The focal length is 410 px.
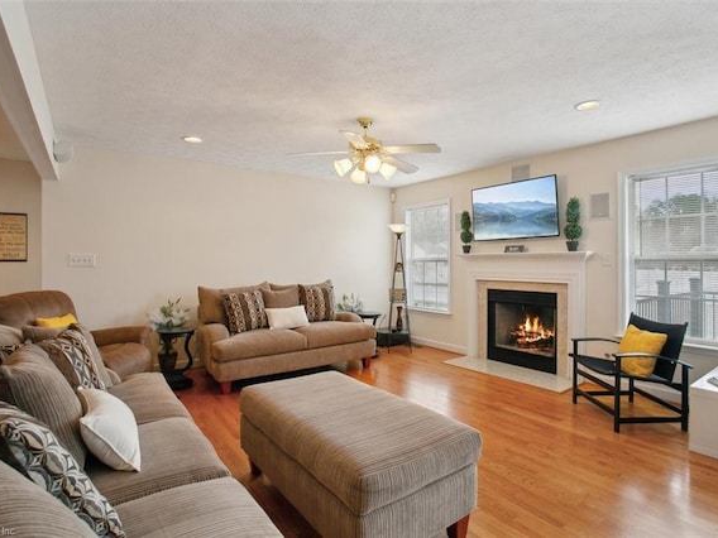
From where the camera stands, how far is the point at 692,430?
263cm

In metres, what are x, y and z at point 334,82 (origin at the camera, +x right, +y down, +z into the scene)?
(-0.16, -1.22, 2.68)

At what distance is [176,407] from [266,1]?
6.72 ft

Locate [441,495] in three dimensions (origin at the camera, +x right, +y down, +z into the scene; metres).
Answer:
(0.35, 0.95, 1.70)

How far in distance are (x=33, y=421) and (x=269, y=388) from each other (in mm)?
1337

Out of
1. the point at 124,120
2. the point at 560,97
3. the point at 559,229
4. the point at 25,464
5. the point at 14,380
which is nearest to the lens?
the point at 25,464

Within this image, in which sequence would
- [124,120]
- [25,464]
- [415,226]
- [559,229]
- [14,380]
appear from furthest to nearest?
[415,226], [559,229], [124,120], [14,380], [25,464]

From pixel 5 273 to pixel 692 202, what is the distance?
6666mm

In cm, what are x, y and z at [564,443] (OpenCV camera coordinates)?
(141, 120, 275)

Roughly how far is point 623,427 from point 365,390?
2.15 metres

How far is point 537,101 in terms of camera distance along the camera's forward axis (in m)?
2.95

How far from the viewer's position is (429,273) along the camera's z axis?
6.06 metres

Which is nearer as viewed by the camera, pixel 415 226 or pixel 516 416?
pixel 516 416

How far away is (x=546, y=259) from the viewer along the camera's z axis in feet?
14.4

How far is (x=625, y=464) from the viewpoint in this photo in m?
2.47

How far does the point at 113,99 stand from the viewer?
9.95ft

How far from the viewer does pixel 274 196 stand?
5.42 meters

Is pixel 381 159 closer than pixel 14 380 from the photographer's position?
No

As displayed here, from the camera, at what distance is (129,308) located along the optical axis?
15.0 ft

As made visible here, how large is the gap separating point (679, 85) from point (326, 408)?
306 centimetres

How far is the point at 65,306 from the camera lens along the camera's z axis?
3.70m

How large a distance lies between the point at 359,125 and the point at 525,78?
4.61ft

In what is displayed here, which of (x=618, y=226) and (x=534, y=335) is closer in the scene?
(x=618, y=226)
